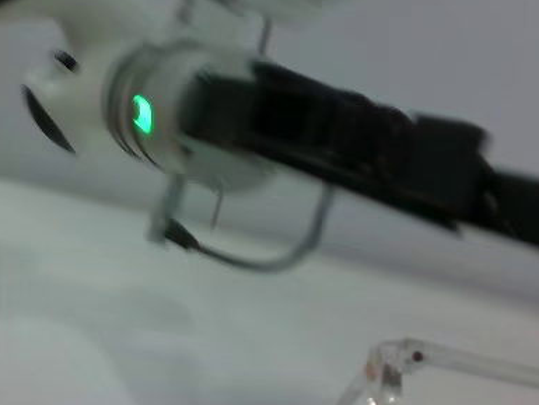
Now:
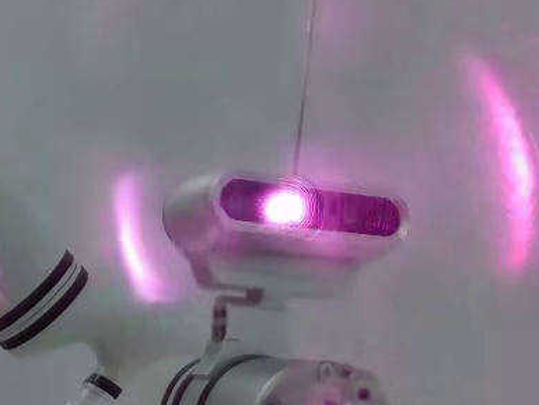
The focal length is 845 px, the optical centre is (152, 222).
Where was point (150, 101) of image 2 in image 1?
out of view
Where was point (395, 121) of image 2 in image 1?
out of view
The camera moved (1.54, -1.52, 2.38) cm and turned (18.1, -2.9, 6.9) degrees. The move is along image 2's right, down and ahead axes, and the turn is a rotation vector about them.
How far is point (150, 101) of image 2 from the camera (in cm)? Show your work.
Match in image 1: out of view, so can't triangulate
Depth ≈ 72.2 cm
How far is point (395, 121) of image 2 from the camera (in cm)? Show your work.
Match in image 1: out of view, so can't triangulate
Depth ≈ 71.2 cm
